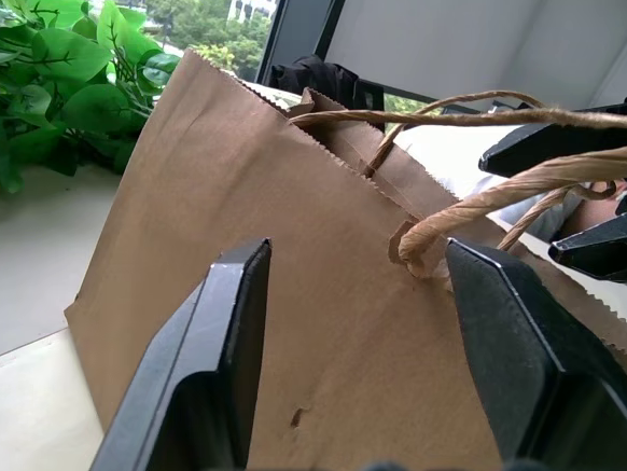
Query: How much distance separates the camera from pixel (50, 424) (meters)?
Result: 0.183
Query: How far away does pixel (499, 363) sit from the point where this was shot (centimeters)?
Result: 7.4
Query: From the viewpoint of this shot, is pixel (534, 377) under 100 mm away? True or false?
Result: True.
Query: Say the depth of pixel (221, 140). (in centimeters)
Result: 16.6
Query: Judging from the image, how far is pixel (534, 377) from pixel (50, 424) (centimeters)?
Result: 19.6
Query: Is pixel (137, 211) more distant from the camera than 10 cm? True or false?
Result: True.
